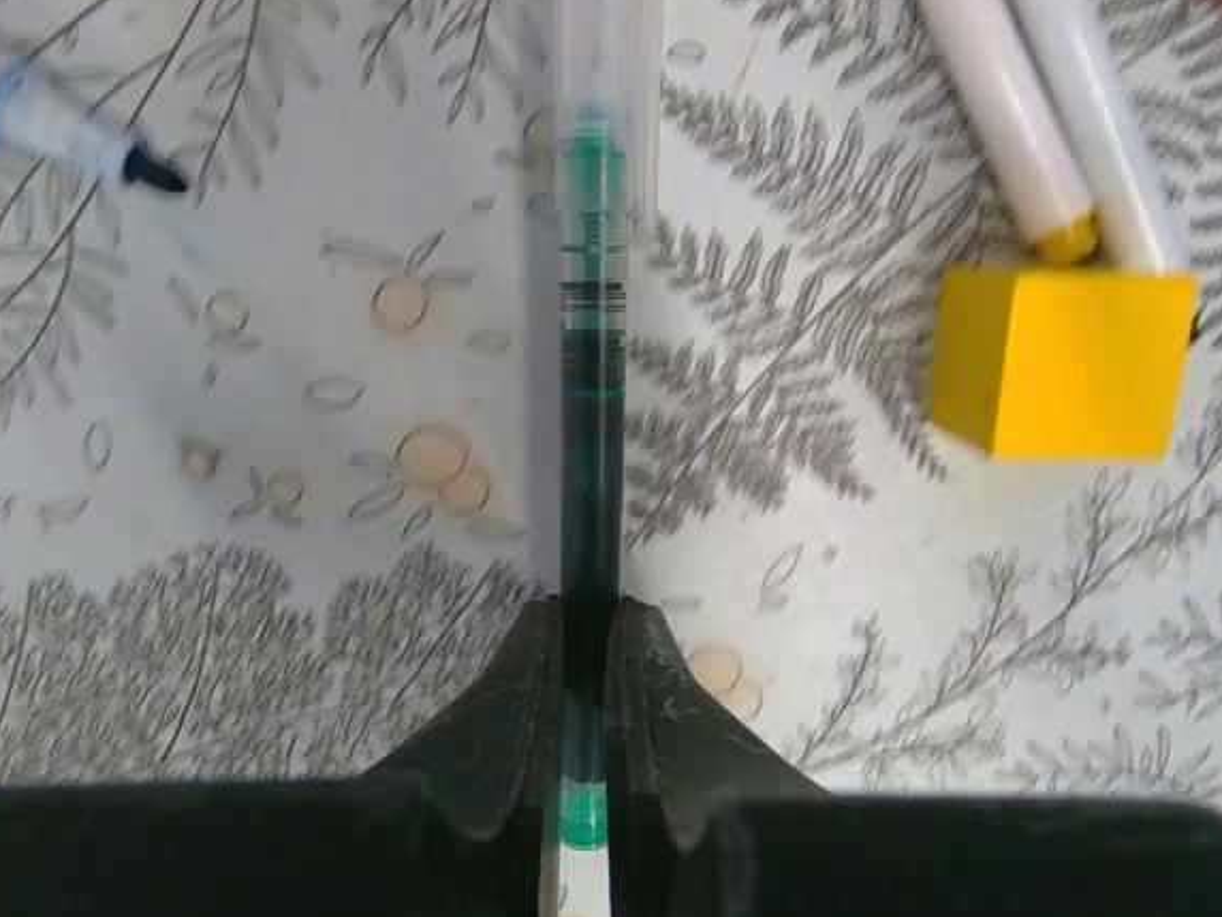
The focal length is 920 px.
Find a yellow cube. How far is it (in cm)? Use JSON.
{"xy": [1058, 338], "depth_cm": 12.0}
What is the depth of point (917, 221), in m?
0.140
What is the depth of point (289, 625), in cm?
15.4
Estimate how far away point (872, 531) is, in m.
0.153
